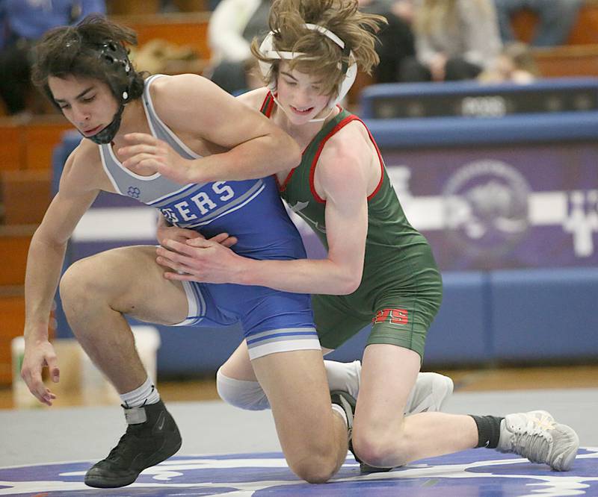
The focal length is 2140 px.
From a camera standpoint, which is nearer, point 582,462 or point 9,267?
point 582,462

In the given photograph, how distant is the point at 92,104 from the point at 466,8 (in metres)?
8.50

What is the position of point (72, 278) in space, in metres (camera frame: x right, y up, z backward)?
(-0.60, -0.08, -5.69)

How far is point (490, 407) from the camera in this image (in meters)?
8.47

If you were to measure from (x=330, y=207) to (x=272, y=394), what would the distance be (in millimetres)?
534

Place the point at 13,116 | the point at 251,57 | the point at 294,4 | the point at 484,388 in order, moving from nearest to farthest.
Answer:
the point at 294,4, the point at 484,388, the point at 251,57, the point at 13,116

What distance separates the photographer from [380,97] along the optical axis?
11383 mm

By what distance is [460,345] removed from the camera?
1061cm

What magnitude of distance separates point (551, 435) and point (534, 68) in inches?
307

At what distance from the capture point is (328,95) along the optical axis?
5.46m

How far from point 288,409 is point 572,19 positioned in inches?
381

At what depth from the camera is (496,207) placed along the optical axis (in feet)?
34.8

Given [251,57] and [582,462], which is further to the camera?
[251,57]

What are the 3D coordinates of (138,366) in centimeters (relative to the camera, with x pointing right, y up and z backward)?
(-43, -32, -576)

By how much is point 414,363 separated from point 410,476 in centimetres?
33

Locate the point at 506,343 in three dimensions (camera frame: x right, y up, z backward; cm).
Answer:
(103, -47, -1061)

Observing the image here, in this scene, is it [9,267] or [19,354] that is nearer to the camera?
[19,354]

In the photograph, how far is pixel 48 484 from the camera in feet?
19.2

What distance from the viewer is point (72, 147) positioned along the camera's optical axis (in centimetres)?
1057

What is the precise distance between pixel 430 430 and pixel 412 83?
7865 millimetres

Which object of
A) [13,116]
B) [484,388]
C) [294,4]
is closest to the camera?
[294,4]

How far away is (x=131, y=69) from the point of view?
542cm

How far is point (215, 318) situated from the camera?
239 inches
